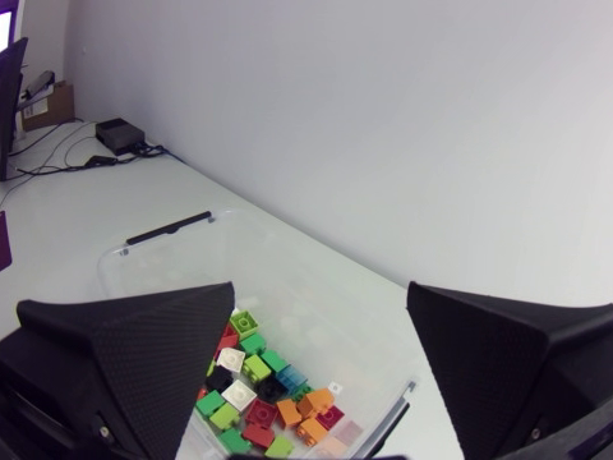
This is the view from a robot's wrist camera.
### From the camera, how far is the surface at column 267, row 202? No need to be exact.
I'd say 680 millimetres.

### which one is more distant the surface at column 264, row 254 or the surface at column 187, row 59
The surface at column 187, row 59 lies farther out.

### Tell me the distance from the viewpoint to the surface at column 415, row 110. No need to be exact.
413 millimetres, roughly.

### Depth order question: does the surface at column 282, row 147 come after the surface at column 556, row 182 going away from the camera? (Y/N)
Y

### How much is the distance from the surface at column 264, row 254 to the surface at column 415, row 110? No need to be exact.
321 millimetres

